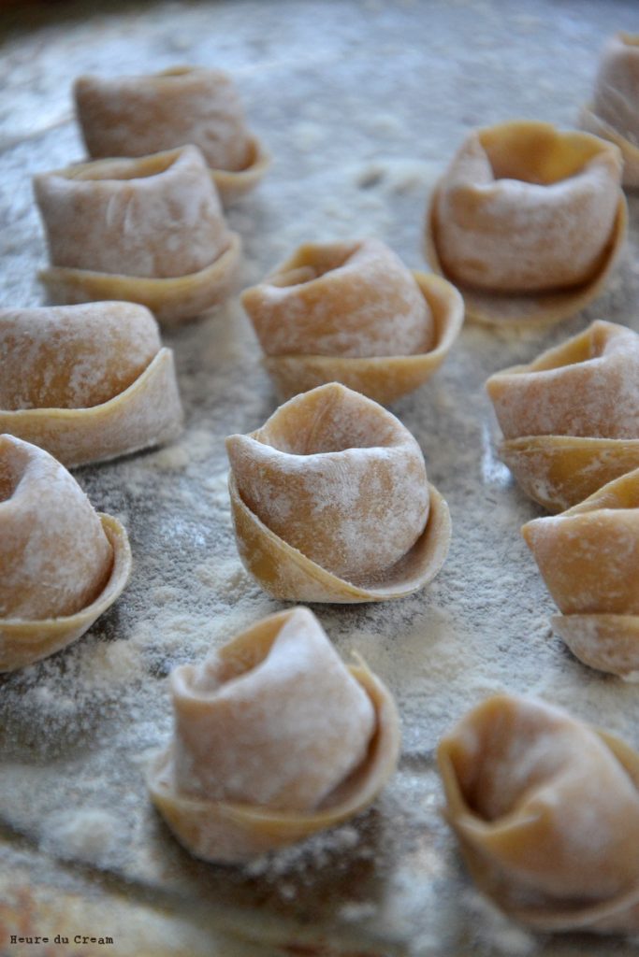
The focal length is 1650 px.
Is the uncooked pasta dumpling @ (272, 742)'s width bigger than 2 cm?
Answer: yep
